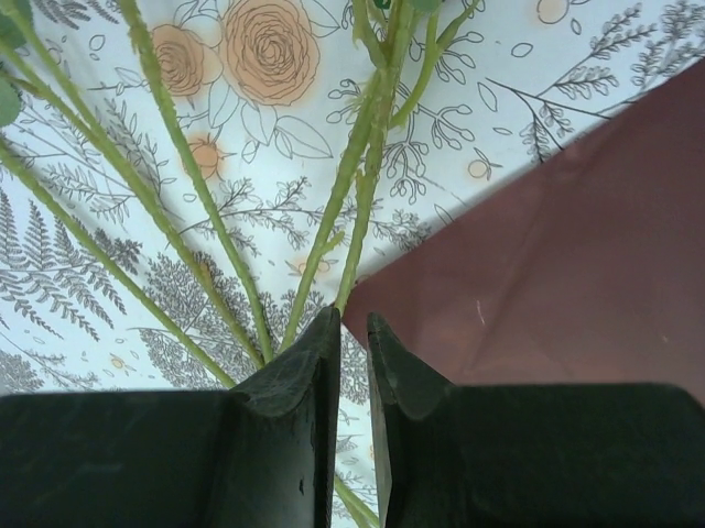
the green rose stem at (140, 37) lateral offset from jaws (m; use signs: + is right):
-0.085
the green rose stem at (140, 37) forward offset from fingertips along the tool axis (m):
0.095
